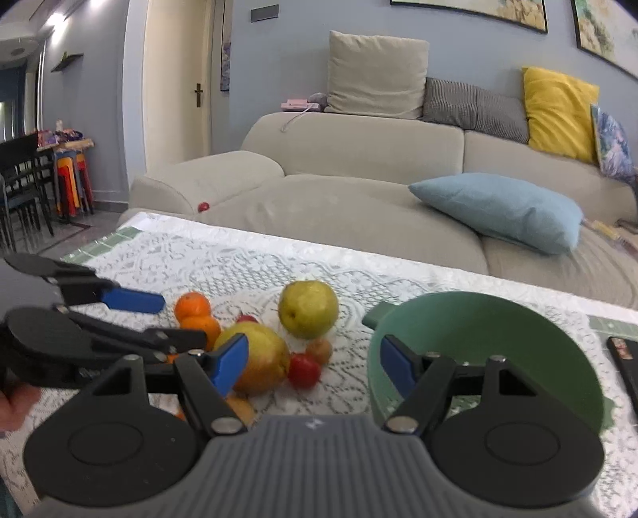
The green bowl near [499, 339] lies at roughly 0.25 m from the camera.
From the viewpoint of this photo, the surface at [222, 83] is 2.44 m away.
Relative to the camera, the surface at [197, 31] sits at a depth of 2.07 m.
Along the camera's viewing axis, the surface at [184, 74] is 2.20 m out.
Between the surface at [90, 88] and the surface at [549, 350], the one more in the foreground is the surface at [549, 350].
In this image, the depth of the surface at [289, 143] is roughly 1.26 m.
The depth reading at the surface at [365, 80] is 1.12 m.
